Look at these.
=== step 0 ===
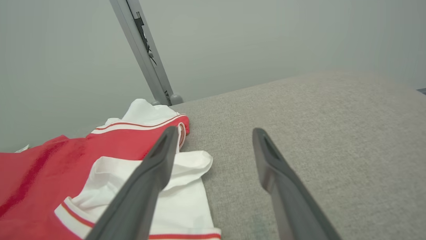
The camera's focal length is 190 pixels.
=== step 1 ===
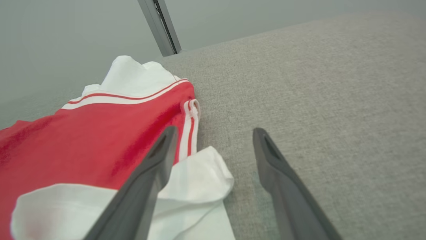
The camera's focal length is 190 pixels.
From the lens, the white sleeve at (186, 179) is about 0.11 m away.
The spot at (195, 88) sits 0.21 m from the camera.
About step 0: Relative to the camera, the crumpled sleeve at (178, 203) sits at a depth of 0.17 m.
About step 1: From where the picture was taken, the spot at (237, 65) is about 0.23 m away.
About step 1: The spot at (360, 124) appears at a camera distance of 0.13 m.
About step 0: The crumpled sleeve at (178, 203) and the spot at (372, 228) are 0.15 m apart.
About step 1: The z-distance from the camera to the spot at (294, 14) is 0.54 m.
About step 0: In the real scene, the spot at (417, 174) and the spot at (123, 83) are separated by 0.67 m, point to point.
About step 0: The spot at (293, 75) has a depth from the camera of 0.63 m.
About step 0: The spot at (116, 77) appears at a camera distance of 0.60 m.
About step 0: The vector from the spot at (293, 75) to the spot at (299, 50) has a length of 0.08 m.
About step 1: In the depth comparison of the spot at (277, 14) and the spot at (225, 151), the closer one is the spot at (225, 151).
